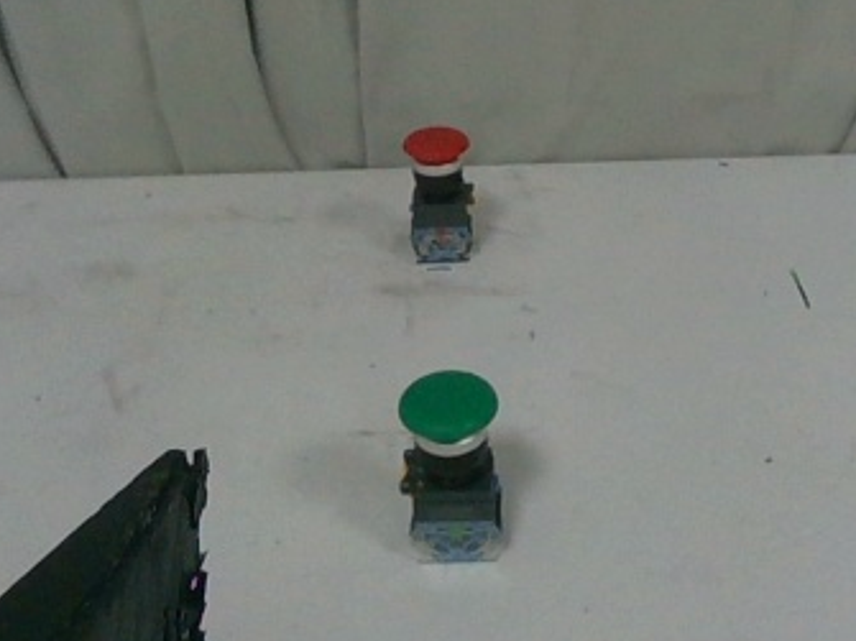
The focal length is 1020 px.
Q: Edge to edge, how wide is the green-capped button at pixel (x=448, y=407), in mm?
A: 37 millimetres
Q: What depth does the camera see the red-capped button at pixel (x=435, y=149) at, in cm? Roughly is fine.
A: Looks like 58 centimetres.
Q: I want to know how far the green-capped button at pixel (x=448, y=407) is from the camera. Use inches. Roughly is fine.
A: About 15 inches.
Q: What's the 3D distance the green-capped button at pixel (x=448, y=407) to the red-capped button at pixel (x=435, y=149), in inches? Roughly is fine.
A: I get 9 inches.
